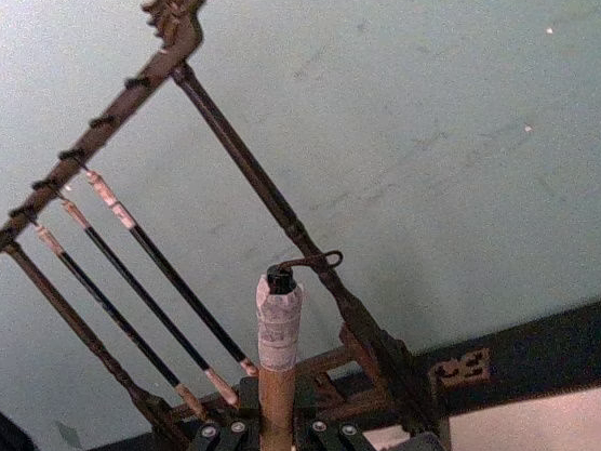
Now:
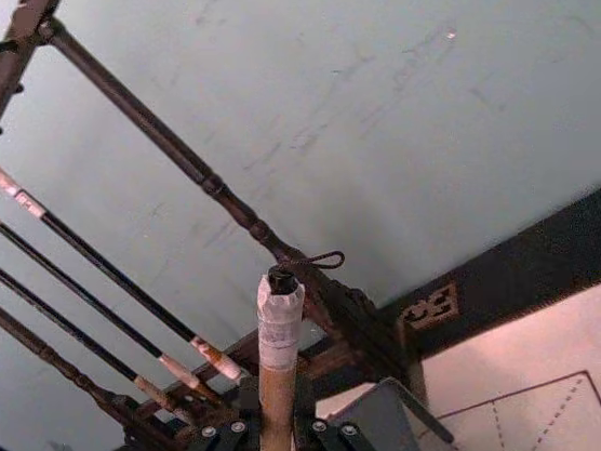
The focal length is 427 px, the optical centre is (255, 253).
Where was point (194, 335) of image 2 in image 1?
[244, 357]
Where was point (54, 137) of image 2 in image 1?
[136, 148]
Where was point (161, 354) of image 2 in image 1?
[208, 368]
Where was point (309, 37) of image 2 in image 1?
[397, 106]
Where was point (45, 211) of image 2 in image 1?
[135, 224]
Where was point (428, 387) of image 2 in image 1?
[454, 445]
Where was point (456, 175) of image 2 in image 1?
[507, 251]
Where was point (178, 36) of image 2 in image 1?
[276, 83]
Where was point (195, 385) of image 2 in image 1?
[232, 401]
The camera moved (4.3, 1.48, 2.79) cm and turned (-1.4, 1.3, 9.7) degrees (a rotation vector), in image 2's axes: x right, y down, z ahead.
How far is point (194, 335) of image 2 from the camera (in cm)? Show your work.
In image 1: (244, 357)
Lens distortion: small
Without the rotation = (244, 357) rotated by (1.4, -1.3, -9.7) degrees = (251, 347)
Shift in x = 251 - 194 = 57 px
Pixels from centre = 251 - 255 = -4 px
Depth = (focal length * move right - pixels from centre * move ahead) / shift = (427 * 4.3 - (-4) * 2.79) / 57 = (1836.1 - (-11.16)) / 57 = 1847.26 / 57 = 32.4 cm
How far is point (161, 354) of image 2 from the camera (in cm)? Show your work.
In image 1: (208, 368)
Lens distortion: small
Without the rotation = (208, 368) rotated by (1.4, -1.3, -9.7) degrees = (218, 364)
Shift in x = 218 - 161 = 57 px
Pixels from centre = 218 - 255 = -37 px
Depth = (focal length * move right - pixels from centre * move ahead) / shift = (427 * 4.3 - (-37) * 2.79) / 57 = (1836.1 - (-103.23)) / 57 = 1939.33 / 57 = 34.0 cm
